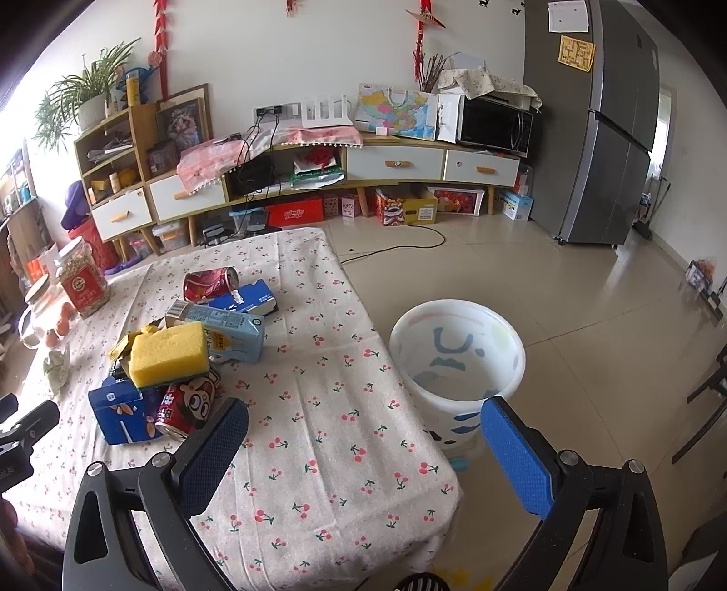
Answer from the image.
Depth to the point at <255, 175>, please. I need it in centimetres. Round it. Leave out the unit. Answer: 104
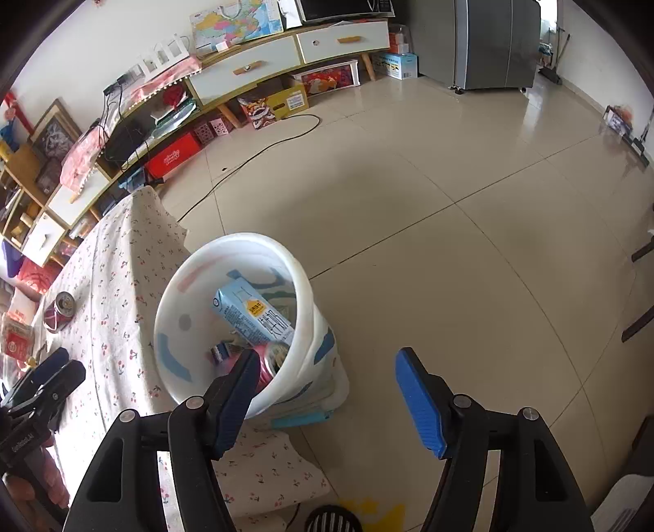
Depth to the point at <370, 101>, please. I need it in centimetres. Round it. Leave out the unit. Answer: 89
